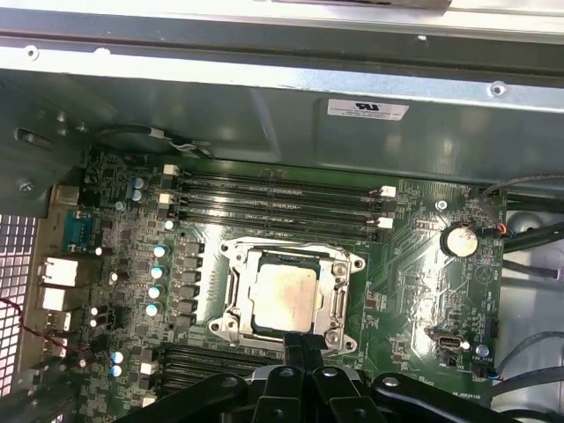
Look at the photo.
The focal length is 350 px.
Query: Could you estimate how far the round coin battery at 457,241 is from the camera (inches)? A rough figure will do. Answer in a sentence.
Result: That's 9in.
Query: What's the 3D distance the metal-framed socket at 231,304 to the green motherboard at 423,292 (inches)? A rough figure will do. Tell me briefly.
Result: Around 5in.
Query: Need the farther of point 129,63 and the metal-framed socket at 231,304 from the camera. Answer in a sentence.
Result: That's the metal-framed socket at 231,304.
Query: Can you tell how far the cpu at 284,299 is from the camera (inches)? A rough figure will do. Answer in a sentence.
Result: The cpu at 284,299 sits about 9in away.
Query: What is the distance between point 198,225 and the cpu at 284,299, measured point to point (inches)? A rough figure will do. Tell me briefly.
Result: Close to 3in.
Query: Work out how far the green motherboard at 423,292 is from the camera's viewpoint. Measure in inches. A rough figure will do. Tell me briefly.
Result: Depth: 9in.
